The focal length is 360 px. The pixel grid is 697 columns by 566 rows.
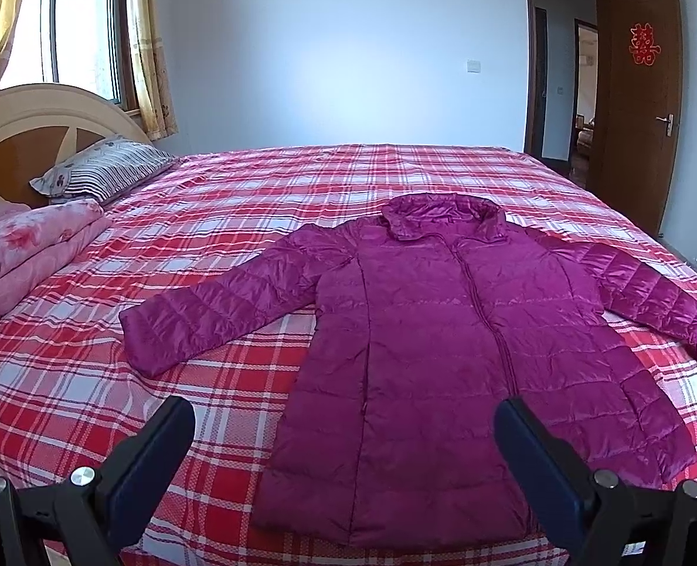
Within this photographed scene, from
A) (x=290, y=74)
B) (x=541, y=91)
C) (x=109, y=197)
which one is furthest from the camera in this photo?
(x=541, y=91)

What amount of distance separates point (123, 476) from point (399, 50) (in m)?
2.641

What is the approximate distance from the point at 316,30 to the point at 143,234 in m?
2.053

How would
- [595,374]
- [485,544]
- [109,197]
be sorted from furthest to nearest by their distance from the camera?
[109,197]
[595,374]
[485,544]

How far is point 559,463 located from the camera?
0.070 m

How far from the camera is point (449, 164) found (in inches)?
48.83

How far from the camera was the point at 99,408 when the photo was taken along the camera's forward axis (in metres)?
0.332

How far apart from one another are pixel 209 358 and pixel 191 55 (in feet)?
8.550

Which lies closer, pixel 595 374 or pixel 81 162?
pixel 595 374

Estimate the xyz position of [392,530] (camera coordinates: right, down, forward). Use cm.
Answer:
(3.6, 19.9, 23.9)

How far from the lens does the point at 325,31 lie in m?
2.030

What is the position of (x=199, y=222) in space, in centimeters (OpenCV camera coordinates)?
(-36.2, -14.8, 81.3)

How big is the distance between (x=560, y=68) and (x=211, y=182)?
4.317 metres

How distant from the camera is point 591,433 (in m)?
0.271

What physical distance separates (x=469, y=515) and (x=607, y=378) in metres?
0.228

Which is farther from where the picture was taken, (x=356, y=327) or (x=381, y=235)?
(x=381, y=235)

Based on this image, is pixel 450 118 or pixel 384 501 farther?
pixel 450 118

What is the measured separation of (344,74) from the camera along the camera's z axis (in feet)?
7.170

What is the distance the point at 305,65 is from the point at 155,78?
1028 mm

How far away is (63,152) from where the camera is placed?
1.081 meters

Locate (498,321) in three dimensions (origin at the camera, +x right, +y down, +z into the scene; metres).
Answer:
(0.190, 0.048, 0.425)

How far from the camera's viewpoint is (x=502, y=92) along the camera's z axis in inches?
85.87

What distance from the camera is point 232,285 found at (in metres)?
0.540
